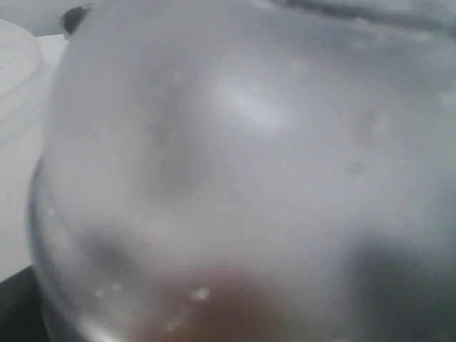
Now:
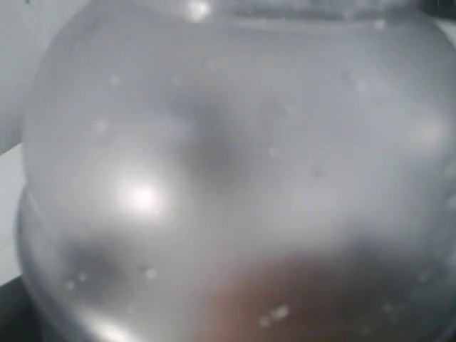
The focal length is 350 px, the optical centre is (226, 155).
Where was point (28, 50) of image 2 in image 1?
out of view
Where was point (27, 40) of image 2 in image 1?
out of view
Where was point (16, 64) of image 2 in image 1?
out of view
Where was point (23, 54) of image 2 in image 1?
out of view
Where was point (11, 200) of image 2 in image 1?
out of view
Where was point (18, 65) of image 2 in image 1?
out of view
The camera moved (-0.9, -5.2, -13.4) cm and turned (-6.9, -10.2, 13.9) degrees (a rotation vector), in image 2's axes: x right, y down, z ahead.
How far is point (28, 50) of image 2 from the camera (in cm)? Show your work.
In image 1: out of view, so can't triangulate
Depth by eye ≈ 53.9 cm
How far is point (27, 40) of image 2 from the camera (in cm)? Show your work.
In image 1: out of view, so can't triangulate
Depth by eye ≈ 53.2 cm
